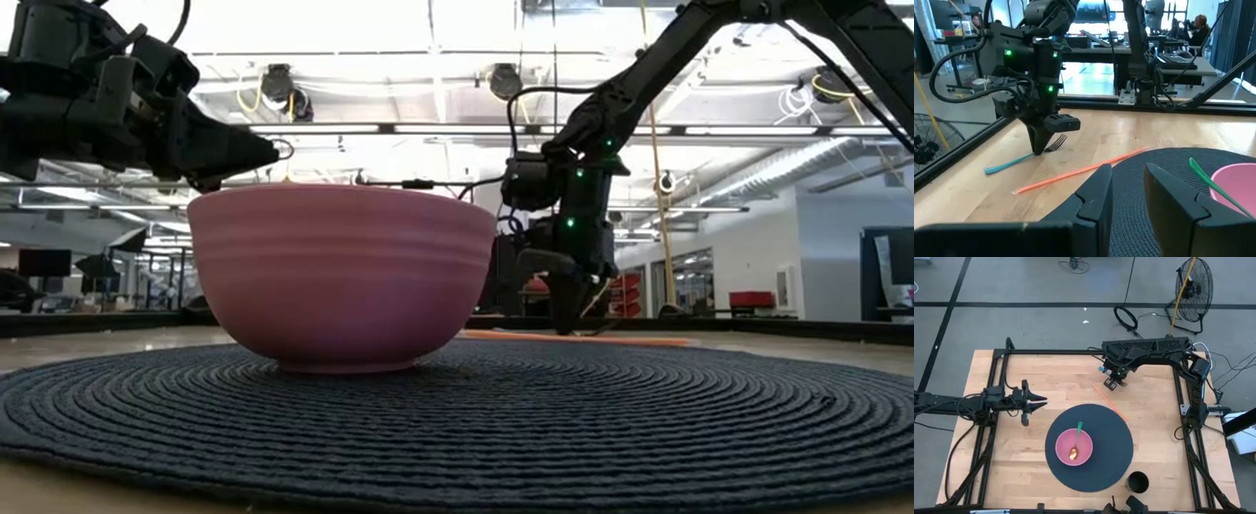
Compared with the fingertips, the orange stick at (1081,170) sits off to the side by 52 mm to the left.
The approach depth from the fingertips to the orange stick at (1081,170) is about 268 mm.
